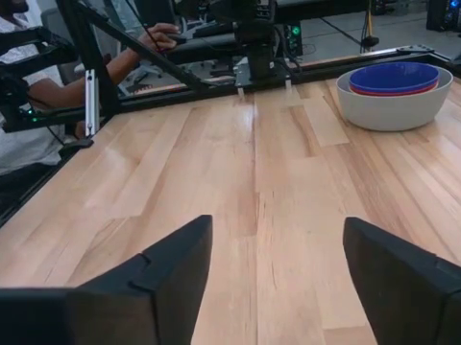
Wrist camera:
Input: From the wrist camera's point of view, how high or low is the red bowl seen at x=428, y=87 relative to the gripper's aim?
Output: Up by 1.9 cm.
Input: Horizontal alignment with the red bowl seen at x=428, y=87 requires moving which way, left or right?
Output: Right.
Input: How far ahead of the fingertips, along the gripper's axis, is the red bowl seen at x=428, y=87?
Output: About 33.5 cm.
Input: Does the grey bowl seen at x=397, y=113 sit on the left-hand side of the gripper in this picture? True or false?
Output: False.
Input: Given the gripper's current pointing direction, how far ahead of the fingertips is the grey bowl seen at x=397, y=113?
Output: About 32.7 cm.
